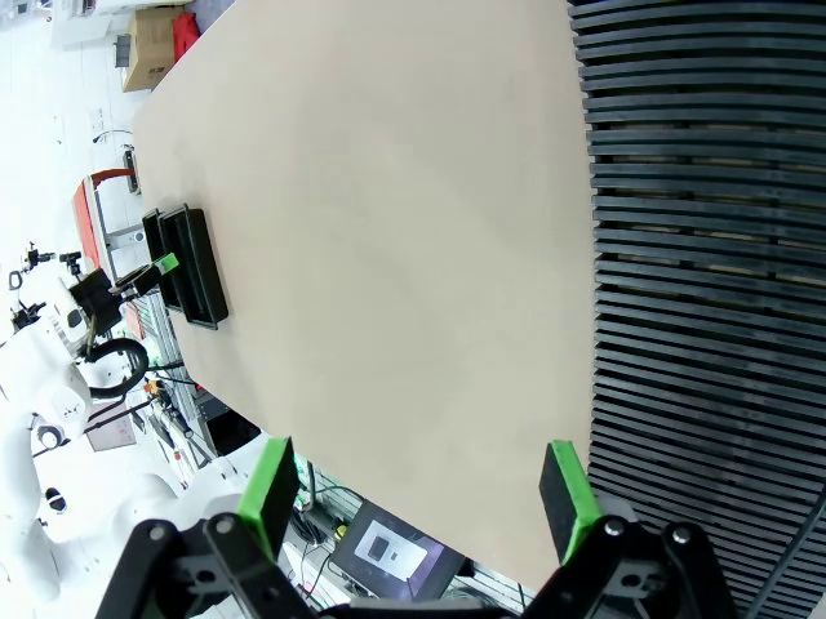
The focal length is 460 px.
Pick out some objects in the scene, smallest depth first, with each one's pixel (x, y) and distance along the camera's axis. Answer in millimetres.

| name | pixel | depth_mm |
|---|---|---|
| black electronic device | [389, 557] | 709 |
| red bag | [186, 32] | 2082 |
| black electronic device | [227, 428] | 2092 |
| cardboard box | [151, 53] | 2113 |
| black electronic device | [128, 155] | 2655 |

